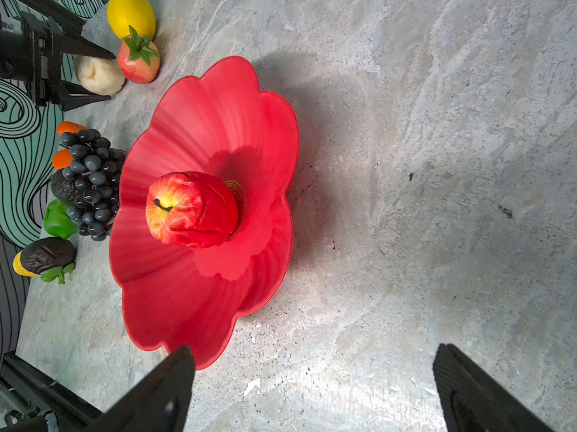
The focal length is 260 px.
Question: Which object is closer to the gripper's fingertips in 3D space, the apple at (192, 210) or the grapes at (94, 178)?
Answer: The apple.

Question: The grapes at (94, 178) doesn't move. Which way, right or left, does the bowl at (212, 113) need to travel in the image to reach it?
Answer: Left.

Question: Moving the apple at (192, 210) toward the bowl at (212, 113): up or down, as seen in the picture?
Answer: Up.

